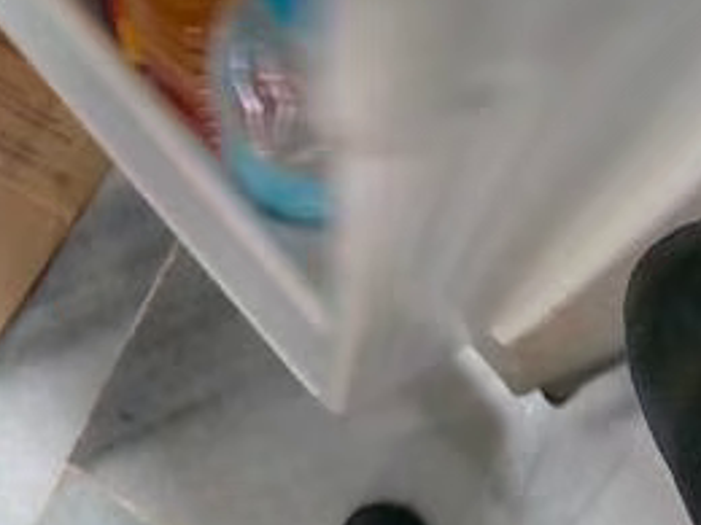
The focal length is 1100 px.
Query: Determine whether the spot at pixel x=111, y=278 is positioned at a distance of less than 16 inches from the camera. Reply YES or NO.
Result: NO
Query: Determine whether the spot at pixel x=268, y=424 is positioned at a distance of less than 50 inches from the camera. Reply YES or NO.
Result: YES
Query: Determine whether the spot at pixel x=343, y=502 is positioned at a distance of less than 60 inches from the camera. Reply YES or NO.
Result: YES
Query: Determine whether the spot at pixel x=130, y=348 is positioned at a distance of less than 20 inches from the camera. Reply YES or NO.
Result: NO
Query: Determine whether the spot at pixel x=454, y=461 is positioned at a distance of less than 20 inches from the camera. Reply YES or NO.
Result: NO
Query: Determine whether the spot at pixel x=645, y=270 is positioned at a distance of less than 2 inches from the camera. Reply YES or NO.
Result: NO
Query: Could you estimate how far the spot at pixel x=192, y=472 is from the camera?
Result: 27.5 inches, roughly.
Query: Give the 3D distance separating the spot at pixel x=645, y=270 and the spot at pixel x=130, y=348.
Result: It comes to 25.1 inches.
